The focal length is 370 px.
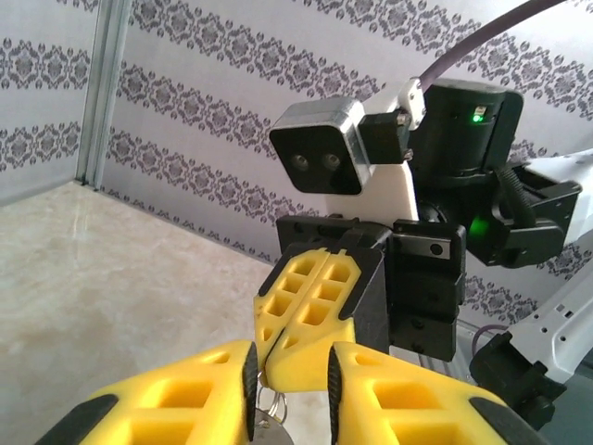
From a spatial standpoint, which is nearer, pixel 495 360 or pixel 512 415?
pixel 512 415

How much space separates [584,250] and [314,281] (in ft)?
2.45

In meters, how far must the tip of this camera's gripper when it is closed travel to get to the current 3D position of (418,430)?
0.04

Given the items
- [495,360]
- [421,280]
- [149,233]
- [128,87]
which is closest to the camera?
[421,280]

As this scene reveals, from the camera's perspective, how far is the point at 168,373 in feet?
0.24

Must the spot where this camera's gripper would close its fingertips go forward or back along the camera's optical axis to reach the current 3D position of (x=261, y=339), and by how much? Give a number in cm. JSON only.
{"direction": "forward", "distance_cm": 5.7}

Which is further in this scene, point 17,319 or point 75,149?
point 75,149

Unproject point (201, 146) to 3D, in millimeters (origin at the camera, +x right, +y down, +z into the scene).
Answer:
(-178, -157, 730)

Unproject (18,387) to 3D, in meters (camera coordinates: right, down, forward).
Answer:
(-0.251, 0.150, 0.333)

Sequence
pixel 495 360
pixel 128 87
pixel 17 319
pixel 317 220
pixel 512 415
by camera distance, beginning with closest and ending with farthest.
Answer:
pixel 512 415
pixel 317 220
pixel 17 319
pixel 495 360
pixel 128 87

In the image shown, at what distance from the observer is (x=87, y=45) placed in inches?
25.55

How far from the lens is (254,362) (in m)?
0.09

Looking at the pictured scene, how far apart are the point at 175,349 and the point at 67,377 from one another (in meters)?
0.12

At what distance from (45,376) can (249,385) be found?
36.6 cm

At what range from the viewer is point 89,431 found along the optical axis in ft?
0.18

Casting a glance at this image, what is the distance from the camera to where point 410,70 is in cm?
62.1

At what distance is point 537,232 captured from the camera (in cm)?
24.2

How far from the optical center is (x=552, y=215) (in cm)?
25.4

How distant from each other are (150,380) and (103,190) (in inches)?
32.53

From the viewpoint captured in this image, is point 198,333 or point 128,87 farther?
point 128,87

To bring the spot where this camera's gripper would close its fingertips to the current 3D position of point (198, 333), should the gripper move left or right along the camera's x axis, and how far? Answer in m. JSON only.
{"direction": "left", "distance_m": 0.120}

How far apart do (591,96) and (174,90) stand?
727mm

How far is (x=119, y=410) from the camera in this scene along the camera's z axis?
6.1 centimetres

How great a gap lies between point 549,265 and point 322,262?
0.72 meters

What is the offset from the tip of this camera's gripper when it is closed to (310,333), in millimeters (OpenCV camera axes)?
(7, 8, 50)

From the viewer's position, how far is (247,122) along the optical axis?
2.289 feet

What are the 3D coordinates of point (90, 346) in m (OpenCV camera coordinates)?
(-0.221, 0.133, 0.399)
